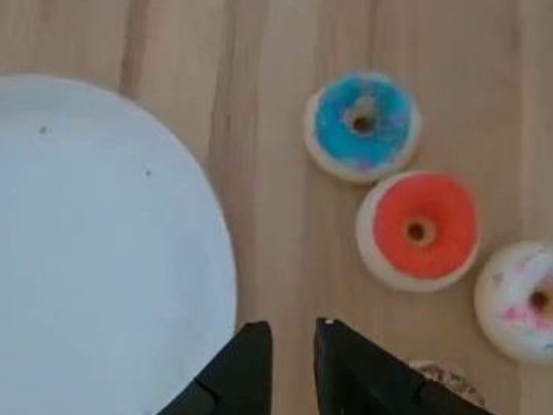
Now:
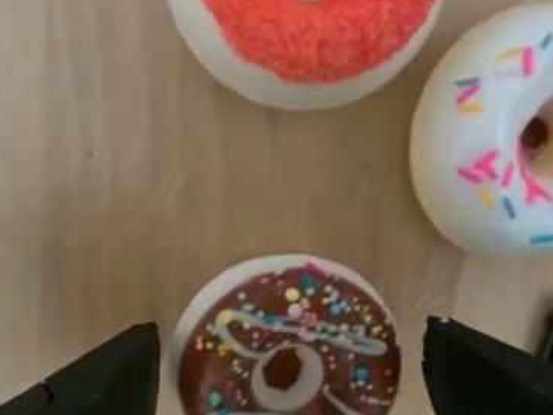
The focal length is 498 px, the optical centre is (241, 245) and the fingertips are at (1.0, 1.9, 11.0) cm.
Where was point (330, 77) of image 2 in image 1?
[434, 277]
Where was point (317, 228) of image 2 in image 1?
[436, 349]
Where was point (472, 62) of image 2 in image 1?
[497, 267]
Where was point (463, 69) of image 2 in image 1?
[493, 271]
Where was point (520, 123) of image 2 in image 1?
[525, 291]
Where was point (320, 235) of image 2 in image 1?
[437, 352]
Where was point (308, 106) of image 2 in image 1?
[425, 290]
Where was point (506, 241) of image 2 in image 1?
[532, 349]
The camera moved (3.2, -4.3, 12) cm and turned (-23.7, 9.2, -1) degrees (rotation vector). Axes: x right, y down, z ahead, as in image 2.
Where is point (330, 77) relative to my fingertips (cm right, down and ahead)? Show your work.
Match in image 1: (434, 277)
Lens distortion: small
With the camera's turn undone = (434, 277) rotated by (23.7, -9.2, 1) degrees = (355, 70)
Disparity in x = 355 − 330 = 25 px
Pixels from centre = 355 − 241 = 114 px
Depth = (focal length × move right − pixels from centre × move ahead) ÷ disparity = (498 × 3.2 − 114 × 12) ÷ 25 = (1593.6 − 1368) ÷ 25 = 225.6 ÷ 25 = 9.0 cm
Right of the camera = (x − centre x) × depth ÷ focal length = (330 − 241) × 9.0 ÷ 498 = 1.6 cm
Down from the camera = (y − centre y) × depth ÷ focal length = (77 − 245) × 9.0 ÷ 498 = -3.0 cm
From the fingertips = (right, down, depth) − fingertips = (1.6, -3.0, 9.0) − (1.0, 1.9, 11.0) = (0.6, -4.9, -2.0) cm
Would the fingertips close on that exact spot? no
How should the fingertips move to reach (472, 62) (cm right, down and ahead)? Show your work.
Match in image 1: (497, 267)
Lens distortion: small
With the camera's turn undone = (497, 267) rotated by (23.7, -9.2, 1) degrees = (417, 62)
Disparity in x = 417 − 472 = -55 px
Pixels from centre = 417 − 241 = 176 px
Depth = (focal length × move right − pixels from centre × move ahead) ÷ disparity = (498 × 3.2 − 176 × 12) ÷ (-55) = (1593.6 − 2112) ÷ (-55) = -518.4 ÷ (-55) = 9.4 cm
Right of the camera = (x − centre x) × depth ÷ focal length = (472 − 241) × 9.4 ÷ 498 = 4.4 cm
Down from the camera = (y − centre y) × depth ÷ focal length = (62 − 245) × 9.4 ÷ 498 = -3.5 cm
From the fingertips = (right, down, depth) − fingertips = (4.4, -3.5, 9.4) − (1.0, 1.9, 11.0) = (3.4, -5.4, -1.6) cm
Would the fingertips close on that exact spot? no
